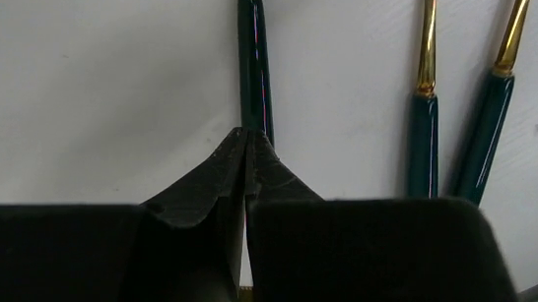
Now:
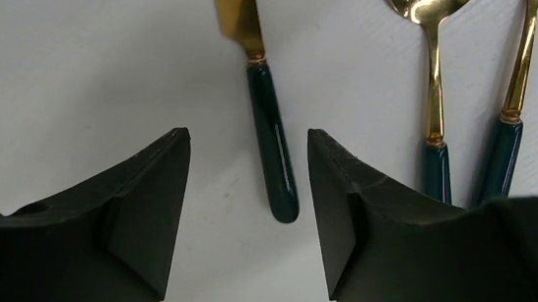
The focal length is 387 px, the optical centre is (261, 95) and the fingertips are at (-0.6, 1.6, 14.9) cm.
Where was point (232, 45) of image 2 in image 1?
out of view
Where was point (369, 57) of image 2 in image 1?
out of view
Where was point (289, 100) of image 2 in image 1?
[280, 40]
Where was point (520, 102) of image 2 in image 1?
[514, 56]
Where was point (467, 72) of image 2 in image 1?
[462, 20]
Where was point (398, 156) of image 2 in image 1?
[387, 107]
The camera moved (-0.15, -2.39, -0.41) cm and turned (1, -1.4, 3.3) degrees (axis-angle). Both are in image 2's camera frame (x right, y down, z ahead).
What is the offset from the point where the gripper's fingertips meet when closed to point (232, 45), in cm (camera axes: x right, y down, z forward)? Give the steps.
In image 1: out of view, so can't triangulate
Depth by eye ≈ 15.5 cm
Right of the camera = (x - centre x) × depth / focal length = (232 - 261) × 15.5 / 387 = -1.2 cm
Down from the camera = (y - centre y) × depth / focal length = (45 - 95) × 15.5 / 387 = -2.0 cm
Offset = (right, down, depth) - fingertips = (-1.2, -2.0, 15.5) - (-0.6, 1.6, 14.9) = (-0.6, -3.6, 0.6) cm
Would the fingertips close on that exact spot? no
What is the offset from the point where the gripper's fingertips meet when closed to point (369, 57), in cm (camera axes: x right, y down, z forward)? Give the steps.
In image 1: out of view, so can't triangulate
Depth by eye ≈ 16.0 cm
Right of the camera = (x - centre x) × depth / focal length = (369 - 261) × 16.0 / 387 = 4.5 cm
Down from the camera = (y - centre y) × depth / focal length = (57 - 95) × 16.0 / 387 = -1.6 cm
Offset = (right, down, depth) - fingertips = (4.5, -1.6, 16.0) - (-0.6, 1.6, 14.9) = (5.1, -3.2, 1.1) cm
Would the fingertips close on that exact spot? no
